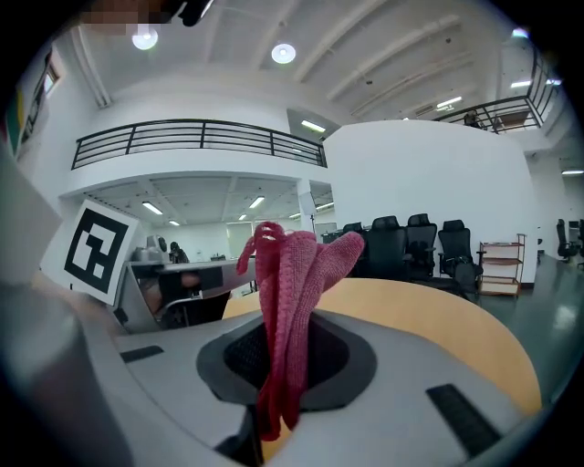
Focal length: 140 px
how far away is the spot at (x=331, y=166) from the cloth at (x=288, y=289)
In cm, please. 411.3
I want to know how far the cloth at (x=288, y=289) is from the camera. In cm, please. 8.5
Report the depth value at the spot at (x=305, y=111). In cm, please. 378.8
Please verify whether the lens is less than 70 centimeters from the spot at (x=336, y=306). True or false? True
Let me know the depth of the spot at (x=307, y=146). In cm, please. 352.6
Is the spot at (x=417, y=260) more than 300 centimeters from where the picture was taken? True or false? False
